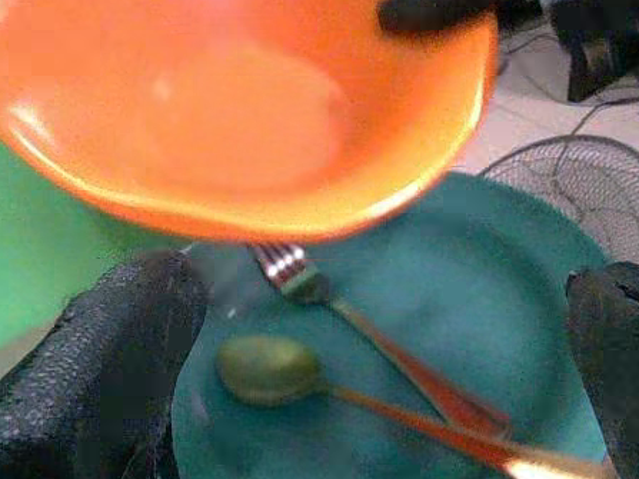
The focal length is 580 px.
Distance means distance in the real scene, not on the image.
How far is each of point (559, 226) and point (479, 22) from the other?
118 millimetres

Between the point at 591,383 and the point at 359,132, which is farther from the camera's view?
the point at 359,132

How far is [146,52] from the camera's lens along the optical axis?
10.14 inches

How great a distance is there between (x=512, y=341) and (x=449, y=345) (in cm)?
3.0

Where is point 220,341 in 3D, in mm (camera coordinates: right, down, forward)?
(-51, 53, 309)

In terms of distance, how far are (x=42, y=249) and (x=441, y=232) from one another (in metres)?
0.242

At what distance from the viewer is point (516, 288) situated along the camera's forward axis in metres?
0.295

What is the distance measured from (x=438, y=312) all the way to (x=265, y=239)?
0.159m

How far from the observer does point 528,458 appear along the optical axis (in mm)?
205

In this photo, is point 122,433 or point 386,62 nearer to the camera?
point 122,433

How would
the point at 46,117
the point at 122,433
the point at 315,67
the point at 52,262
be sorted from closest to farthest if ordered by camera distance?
the point at 122,433, the point at 46,117, the point at 315,67, the point at 52,262

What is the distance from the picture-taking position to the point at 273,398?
27.4 cm

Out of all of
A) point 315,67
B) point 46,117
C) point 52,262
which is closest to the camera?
point 46,117

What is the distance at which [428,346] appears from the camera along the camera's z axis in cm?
28.9

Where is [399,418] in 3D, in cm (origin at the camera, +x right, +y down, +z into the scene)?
(3.5, 7.8, 25.6)

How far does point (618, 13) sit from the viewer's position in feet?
0.658

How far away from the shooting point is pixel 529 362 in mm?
263

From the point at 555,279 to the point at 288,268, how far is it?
14.3 cm

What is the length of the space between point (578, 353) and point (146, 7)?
0.231 m

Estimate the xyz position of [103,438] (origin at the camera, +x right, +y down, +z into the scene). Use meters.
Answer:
(-0.025, 0.023, 0.068)

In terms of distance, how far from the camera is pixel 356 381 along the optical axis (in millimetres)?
282

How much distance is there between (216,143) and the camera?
0.830 feet
